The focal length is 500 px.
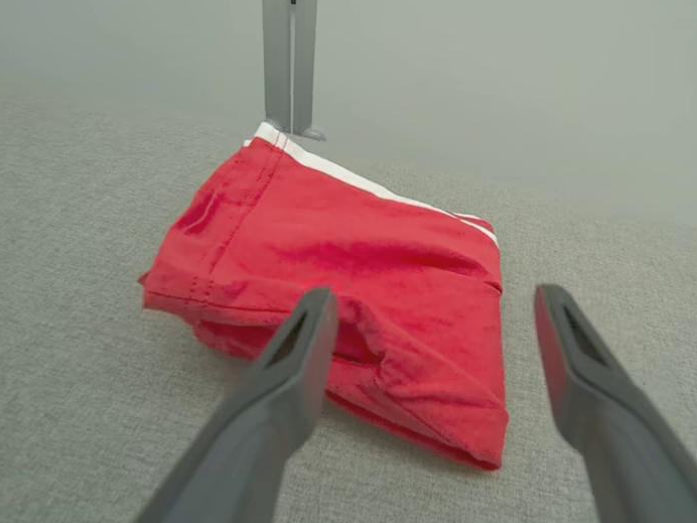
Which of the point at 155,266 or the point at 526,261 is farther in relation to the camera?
the point at 526,261

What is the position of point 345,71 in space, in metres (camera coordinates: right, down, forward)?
(-0.001, -0.284, 0.753)

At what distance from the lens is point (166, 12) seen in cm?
77.9

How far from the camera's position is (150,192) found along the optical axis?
347 millimetres

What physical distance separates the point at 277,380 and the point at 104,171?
331 mm

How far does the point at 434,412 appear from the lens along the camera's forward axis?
191 mm

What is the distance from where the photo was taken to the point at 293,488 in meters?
0.196

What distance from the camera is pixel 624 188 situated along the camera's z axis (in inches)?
28.98

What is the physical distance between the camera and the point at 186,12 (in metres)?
0.770

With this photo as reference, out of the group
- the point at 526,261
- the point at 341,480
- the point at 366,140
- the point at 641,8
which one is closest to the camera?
the point at 341,480

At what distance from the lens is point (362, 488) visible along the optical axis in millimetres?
197

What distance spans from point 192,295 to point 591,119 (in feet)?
2.232

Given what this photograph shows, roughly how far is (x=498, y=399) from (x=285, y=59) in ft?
2.273

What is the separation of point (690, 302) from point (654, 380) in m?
0.100

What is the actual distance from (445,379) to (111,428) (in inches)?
5.27

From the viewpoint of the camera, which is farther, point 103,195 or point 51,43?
point 51,43

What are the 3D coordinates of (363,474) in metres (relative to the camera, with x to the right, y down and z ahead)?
(0.006, 0.085, 0.201)

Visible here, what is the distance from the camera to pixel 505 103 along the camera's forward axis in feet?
2.346

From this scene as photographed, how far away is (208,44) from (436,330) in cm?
71.7

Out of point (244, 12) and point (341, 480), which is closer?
point (341, 480)

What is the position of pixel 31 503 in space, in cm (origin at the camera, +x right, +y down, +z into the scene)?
(-11.1, 8.5, 18.9)

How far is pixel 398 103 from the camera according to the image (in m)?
0.757

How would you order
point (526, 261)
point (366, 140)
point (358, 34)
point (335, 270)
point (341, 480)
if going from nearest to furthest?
point (341, 480), point (335, 270), point (526, 261), point (358, 34), point (366, 140)
